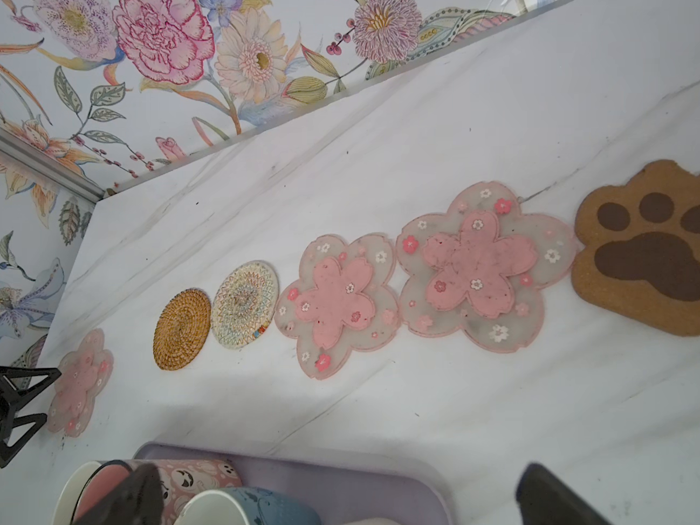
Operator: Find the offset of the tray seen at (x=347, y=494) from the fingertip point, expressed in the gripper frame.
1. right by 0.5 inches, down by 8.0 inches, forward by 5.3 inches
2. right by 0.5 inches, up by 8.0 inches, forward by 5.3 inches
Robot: 1
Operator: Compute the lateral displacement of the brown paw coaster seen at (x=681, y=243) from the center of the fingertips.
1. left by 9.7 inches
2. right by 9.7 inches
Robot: 2
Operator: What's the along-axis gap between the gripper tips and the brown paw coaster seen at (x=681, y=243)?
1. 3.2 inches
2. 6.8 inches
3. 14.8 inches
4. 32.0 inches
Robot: 2
